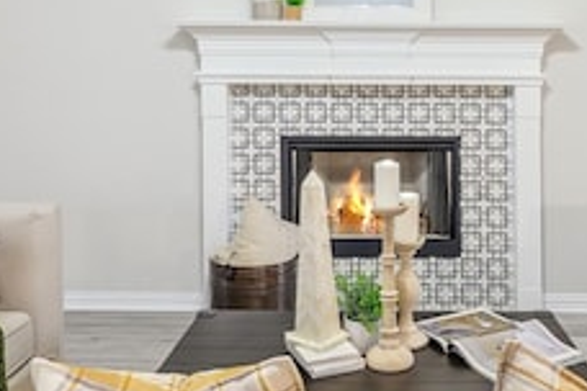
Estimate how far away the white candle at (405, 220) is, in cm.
210.0
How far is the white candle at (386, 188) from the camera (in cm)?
201.6
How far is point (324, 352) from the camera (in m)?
2.17
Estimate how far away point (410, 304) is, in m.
2.16
